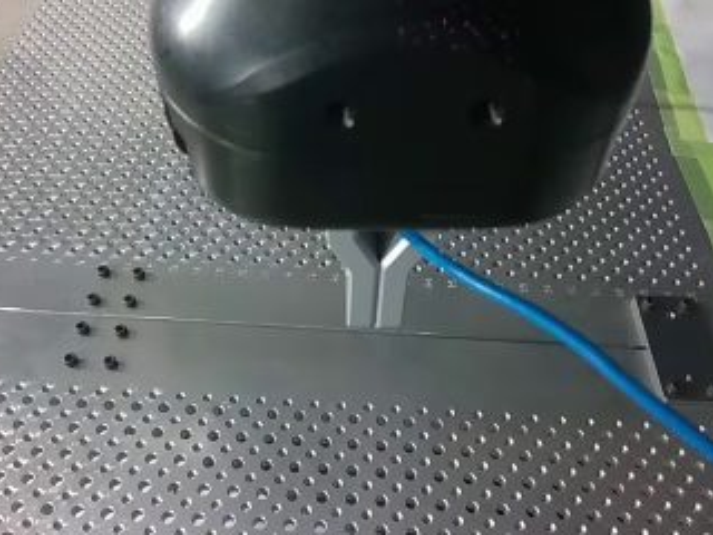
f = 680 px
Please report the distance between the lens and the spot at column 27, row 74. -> 0.75 m
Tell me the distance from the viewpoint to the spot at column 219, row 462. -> 0.46 m
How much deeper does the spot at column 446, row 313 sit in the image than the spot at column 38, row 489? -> 0.12 m
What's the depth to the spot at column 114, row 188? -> 0.64 m
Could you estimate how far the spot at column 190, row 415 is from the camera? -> 0.48 m
